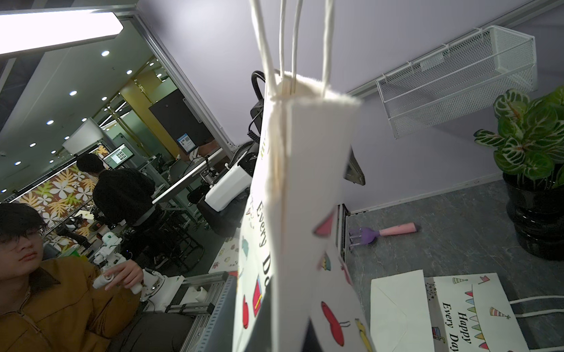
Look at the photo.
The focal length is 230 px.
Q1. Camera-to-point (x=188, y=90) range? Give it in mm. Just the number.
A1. 788

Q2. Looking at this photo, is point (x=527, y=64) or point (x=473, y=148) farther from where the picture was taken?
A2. point (x=473, y=148)

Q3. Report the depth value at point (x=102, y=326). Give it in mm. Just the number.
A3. 902

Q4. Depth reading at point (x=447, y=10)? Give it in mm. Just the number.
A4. 510

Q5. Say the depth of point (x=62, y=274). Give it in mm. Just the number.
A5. 895

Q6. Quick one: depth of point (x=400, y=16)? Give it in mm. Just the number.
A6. 538

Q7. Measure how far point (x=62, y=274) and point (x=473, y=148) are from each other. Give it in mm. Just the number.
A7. 1475

